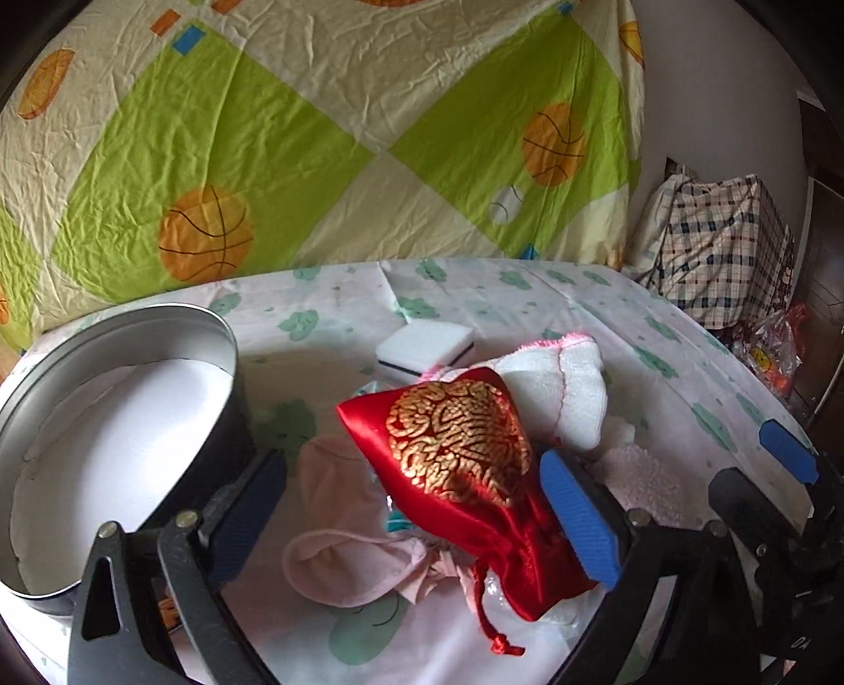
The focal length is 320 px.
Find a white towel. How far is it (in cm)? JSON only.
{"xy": [559, 390], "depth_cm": 16.2}
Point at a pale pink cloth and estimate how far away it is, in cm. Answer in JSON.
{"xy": [359, 559], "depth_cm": 12.3}
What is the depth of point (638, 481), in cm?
12.9
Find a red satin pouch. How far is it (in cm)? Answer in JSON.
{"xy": [459, 448], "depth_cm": 11.0}
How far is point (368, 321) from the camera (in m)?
0.32
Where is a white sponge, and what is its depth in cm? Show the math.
Position in the image: (425, 345)
Edges: (379, 364), (469, 327)
Apparent size = √((469 − 379)² + (364 − 327)²) = 97 px
True size ≈ 7.5 cm
Depth = focal length × true size / apparent size = 320 × 7.5 / 97 = 24.7 cm
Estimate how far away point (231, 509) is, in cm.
6.9
